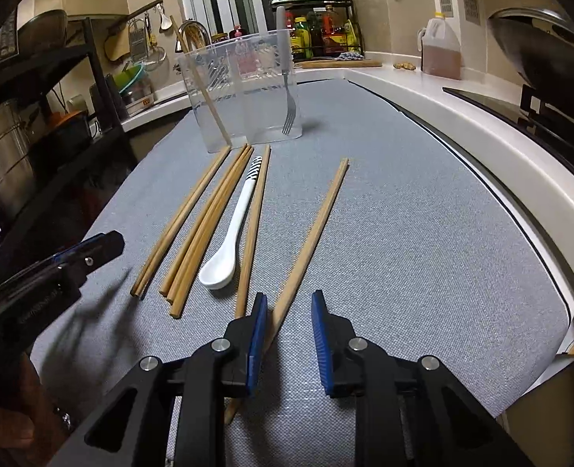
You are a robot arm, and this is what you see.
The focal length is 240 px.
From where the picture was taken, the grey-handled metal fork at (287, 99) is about 0.283 m away.
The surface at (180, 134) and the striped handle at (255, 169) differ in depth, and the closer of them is the striped handle at (255, 169).
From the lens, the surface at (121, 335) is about 0.126 m away.
